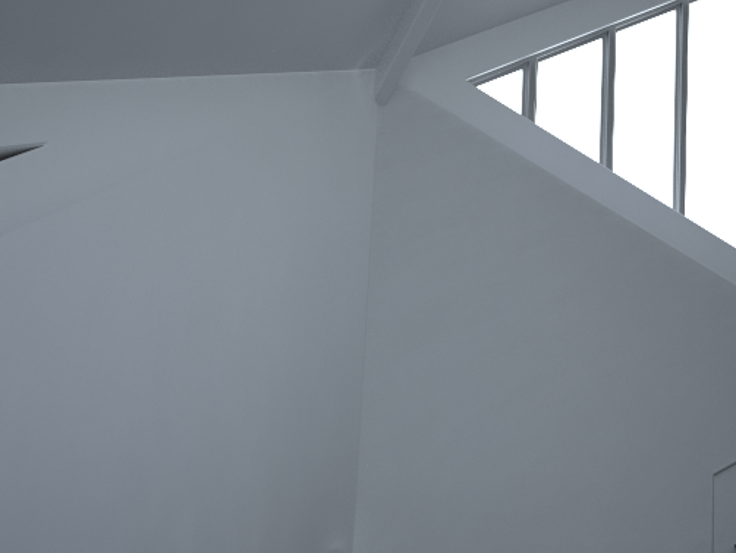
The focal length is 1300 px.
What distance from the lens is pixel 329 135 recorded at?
1465 cm

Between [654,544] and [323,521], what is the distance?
495cm

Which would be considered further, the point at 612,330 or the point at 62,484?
the point at 612,330

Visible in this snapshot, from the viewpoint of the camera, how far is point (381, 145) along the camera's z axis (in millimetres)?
15865

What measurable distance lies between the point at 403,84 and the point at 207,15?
480 centimetres

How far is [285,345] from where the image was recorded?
45.0ft

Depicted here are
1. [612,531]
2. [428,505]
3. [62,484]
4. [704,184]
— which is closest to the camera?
[62,484]

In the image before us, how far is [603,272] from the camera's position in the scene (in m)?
17.0

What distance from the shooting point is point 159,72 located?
38.7ft

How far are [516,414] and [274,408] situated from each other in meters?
3.95

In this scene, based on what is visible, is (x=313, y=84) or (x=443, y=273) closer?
(x=313, y=84)

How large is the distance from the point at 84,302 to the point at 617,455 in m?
8.54

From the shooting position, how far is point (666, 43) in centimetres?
1857

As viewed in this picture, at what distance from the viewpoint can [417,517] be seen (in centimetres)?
1558

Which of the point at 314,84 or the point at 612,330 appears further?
the point at 612,330

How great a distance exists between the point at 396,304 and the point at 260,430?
10.3 ft

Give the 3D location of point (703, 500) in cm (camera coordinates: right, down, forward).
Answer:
(453, 304, 1730)

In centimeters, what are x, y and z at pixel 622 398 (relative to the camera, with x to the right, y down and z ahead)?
(335, 161, 1693)

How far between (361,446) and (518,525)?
234 centimetres

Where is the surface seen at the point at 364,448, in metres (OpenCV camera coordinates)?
(-0.03, 2.01, 15.39)

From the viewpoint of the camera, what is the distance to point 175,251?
11.8 meters

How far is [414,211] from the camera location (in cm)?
1595

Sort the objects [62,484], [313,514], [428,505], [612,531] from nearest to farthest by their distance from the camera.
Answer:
[62,484] < [313,514] < [428,505] < [612,531]
